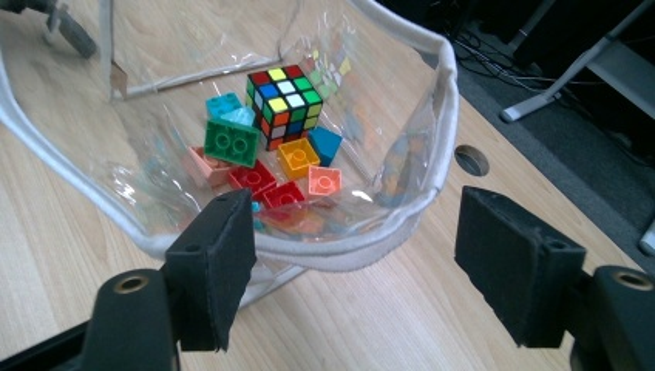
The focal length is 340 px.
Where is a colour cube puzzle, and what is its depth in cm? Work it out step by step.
Position in the image: (283, 98)
Edge pixels: (270, 70), (299, 137)
Span in the image = sqrt((299 - 270)^2 + (137 - 70)^2) = 73 px
Actual span: about 7.1 cm
Distance from the camera = focal length * actual span / span in the image = 340 * 7.1 / 73 = 33.1 cm
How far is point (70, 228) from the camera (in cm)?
26.1
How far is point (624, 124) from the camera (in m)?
1.80
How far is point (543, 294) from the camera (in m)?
0.07
